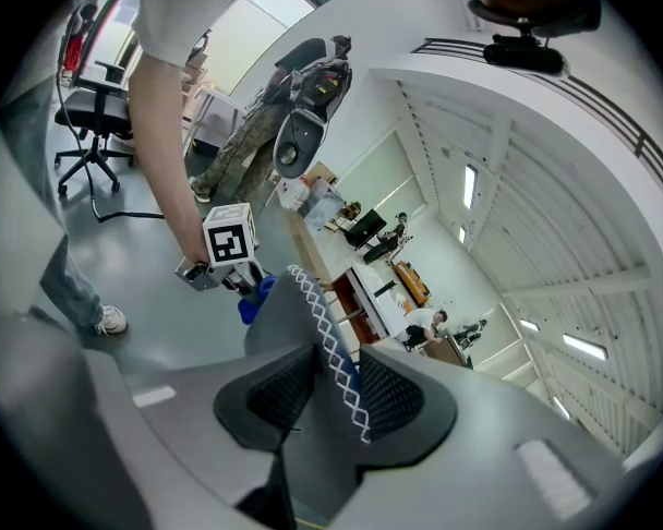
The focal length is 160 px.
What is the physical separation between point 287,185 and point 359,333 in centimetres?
221.2

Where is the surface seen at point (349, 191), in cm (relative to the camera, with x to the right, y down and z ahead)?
(41.9, -173.8, 369.7)

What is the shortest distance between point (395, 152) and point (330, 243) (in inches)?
100.75

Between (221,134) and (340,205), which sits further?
(340,205)

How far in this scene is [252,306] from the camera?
0.974ft

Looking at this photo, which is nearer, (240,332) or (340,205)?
(240,332)

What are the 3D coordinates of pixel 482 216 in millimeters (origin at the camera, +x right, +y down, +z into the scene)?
(3290, -1074, 2771)

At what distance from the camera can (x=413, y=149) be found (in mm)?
3100

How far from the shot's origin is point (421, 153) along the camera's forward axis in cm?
317.0

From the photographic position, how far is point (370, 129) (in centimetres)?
252.6

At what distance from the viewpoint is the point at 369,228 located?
158.70 inches

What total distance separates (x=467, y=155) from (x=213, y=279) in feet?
11.17

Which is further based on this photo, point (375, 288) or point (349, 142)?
point (349, 142)

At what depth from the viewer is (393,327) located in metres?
1.01

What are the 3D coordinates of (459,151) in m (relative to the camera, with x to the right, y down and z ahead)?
(2.120, -1.912, 2.005)

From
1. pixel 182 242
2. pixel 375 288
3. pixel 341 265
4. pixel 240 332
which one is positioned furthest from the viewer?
pixel 341 265

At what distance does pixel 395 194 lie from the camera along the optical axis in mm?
4300

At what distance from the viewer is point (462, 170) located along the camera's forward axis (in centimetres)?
235.9

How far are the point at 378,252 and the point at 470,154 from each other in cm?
282.6

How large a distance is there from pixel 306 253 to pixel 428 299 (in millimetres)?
4744

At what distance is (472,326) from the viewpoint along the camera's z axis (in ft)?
13.10

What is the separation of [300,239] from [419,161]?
3634mm

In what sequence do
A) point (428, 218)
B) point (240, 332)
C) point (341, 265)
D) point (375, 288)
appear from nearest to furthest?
point (240, 332)
point (375, 288)
point (341, 265)
point (428, 218)
